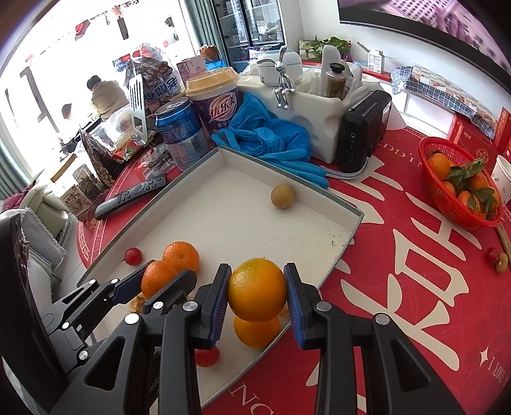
Reply with right or left: which side of the small fruit at (283, 193) is the black radio on in the image?
Answer: right
Is the small fruit at (283, 193) narrow enough to fit between gripper fingers that open to 4 cm?
Answer: yep
Thinking about the small fruit at (283, 193), would the larger orange at (256, 289) need to go farther away from the camera or closer to the camera to end up in the same spot?
Answer: farther
Imagine someone sliding the black radio over to the larger orange at (256, 289). Right or left, in the image?
Answer: left
What is the depth of the larger orange at (256, 289) relative to the black radio, as seen from the camera: farther or closer?
Answer: closer
Please state whether the black radio is down or up from the small fruit at (283, 193) in the image frame.
Answer: up
As seen in the frame, should the small fruit at (283, 193) be carried up or down to reach the larger orange at (256, 289)?
Answer: down
